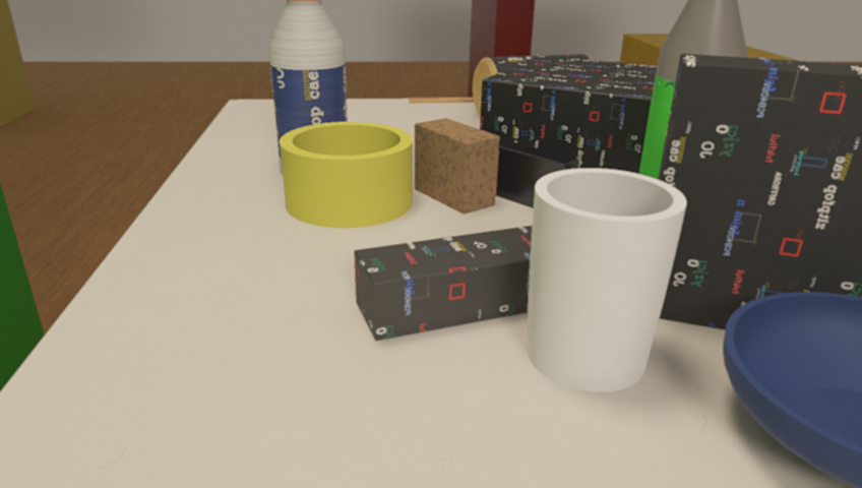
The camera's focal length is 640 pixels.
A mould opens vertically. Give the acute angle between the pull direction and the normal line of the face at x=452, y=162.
about 90 deg
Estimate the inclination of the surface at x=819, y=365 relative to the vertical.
about 62 deg
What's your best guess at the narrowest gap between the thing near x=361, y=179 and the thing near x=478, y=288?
about 96 mm
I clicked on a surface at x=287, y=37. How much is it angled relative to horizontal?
about 61 deg
